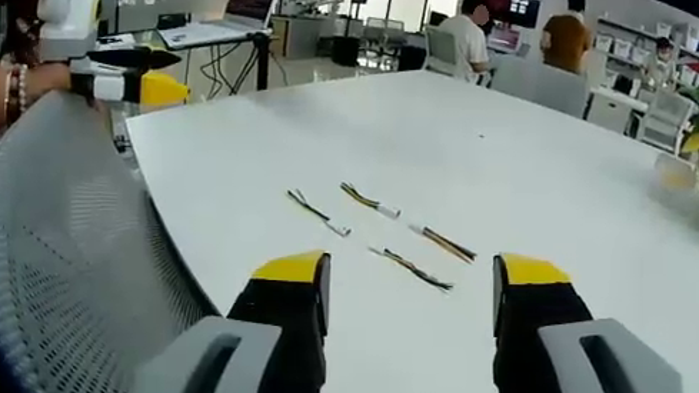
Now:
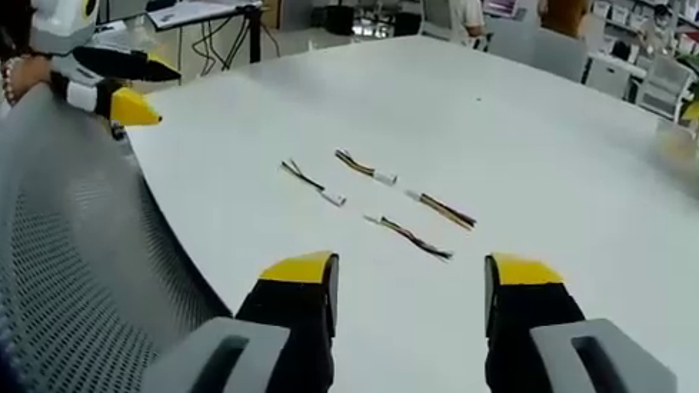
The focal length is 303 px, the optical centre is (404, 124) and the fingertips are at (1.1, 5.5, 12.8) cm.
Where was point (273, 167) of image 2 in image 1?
[278, 196]
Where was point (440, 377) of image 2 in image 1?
out of view
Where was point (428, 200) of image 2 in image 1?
[431, 233]
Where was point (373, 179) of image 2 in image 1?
[377, 212]
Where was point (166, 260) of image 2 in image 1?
[172, 280]
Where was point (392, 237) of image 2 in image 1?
[394, 268]
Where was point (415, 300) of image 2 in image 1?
[415, 329]
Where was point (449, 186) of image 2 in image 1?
[451, 220]
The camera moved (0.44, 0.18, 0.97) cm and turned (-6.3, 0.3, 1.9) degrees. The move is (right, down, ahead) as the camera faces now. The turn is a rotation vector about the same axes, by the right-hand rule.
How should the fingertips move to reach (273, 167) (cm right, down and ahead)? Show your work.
Same point in image 1: (278, 196)
Lens distortion: small
With the camera's turn undone = (278, 196) rotated by (6.3, -0.3, -1.9) degrees = (281, 166)
Disparity in x = 281 - 273 = 8 px, too small to triangulate
Estimated depth ≈ 33.5 cm
Right of the camera ≈ -15.6 cm
Down from the camera ≈ 5.1 cm
From the fingertips = (right, down, depth) - fingertips = (-15.6, 5.1, 33.5) - (1.1, 5.5, 12.8) = (-16.7, -0.4, 20.7) cm
Between the fingers? no
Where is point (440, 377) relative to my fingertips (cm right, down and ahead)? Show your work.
Same point in image 1: out of view, so can't triangulate
Estimated depth ≈ 15.0 cm
Right of the camera ≈ 2.5 cm
Down from the camera ≈ 17.1 cm
From the fingertips = (right, down, depth) - fingertips = (2.5, 17.1, 15.0) - (1.1, 5.5, 12.8) = (1.4, 11.6, 2.2) cm
Between the fingers? no
